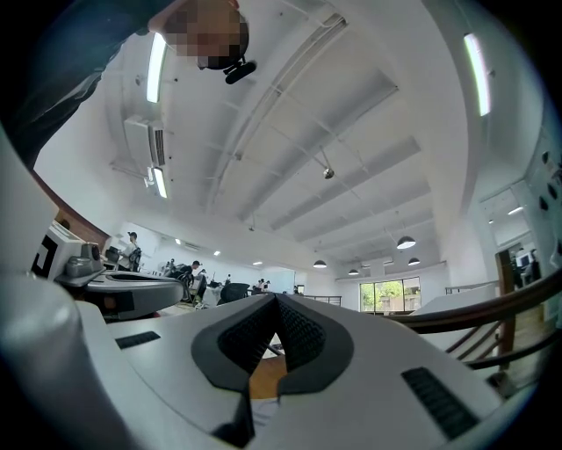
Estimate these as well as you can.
Which object lies further away from the lens, point (339,113) or point (239,207)? Point (239,207).
Give the depth of point (293,122) relative to the camera. (in meters) No need to be exact. Roughly 1.9 m.
What's the camera depth reading for point (185,222), in meters? No need to be exact. Roughly 4.0 m.
distance camera point (331,180)
(in meters) No need to be exact. Roughly 3.0 m.
In the actual world, point (293,122) is how far from point (331,180), in meters? No need to be exact. Roughly 1.7 m.
What is the depth separation between point (363,174) and point (329,214), the farther of the two, in meters? No need to be exact. Roughly 1.5 m.
